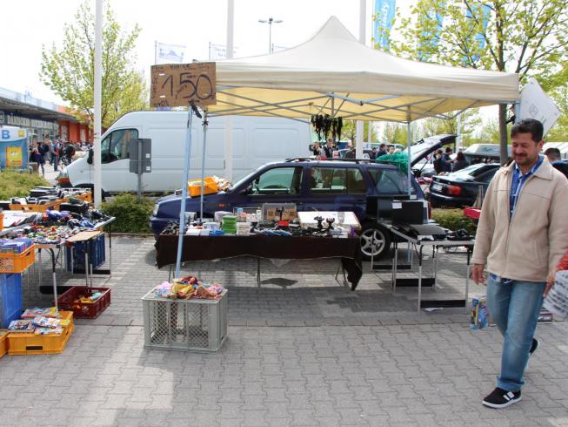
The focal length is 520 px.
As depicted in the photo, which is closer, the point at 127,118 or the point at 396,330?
the point at 396,330

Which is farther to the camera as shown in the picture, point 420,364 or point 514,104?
point 514,104

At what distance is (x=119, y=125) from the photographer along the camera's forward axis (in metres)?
13.5

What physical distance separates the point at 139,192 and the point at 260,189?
14.3 feet

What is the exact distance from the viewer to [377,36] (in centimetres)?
1306

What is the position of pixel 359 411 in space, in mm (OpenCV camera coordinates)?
(564, 1477, 3862)

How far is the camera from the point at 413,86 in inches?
231

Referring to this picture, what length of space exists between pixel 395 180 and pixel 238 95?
10.2 ft

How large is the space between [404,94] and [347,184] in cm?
301

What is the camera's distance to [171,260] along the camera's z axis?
19.8ft

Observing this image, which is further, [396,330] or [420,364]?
[396,330]

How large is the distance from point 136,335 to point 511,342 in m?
3.53

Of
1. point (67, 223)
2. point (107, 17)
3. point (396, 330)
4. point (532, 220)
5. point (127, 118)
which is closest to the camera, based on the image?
point (532, 220)

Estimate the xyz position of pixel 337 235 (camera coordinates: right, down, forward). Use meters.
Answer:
(0.64, 0.27, 6.29)

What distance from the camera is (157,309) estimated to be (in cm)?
498

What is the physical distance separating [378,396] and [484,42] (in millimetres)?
9420

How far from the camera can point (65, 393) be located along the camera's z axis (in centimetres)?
401

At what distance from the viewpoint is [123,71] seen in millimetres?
22401

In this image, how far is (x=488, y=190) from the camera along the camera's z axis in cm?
413

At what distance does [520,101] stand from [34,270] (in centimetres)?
715

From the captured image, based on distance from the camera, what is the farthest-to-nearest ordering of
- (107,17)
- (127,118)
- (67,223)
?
(107,17), (127,118), (67,223)

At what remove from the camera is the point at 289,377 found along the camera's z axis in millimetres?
4412

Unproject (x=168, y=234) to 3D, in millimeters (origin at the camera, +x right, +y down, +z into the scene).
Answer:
(-1368, 252, 6063)
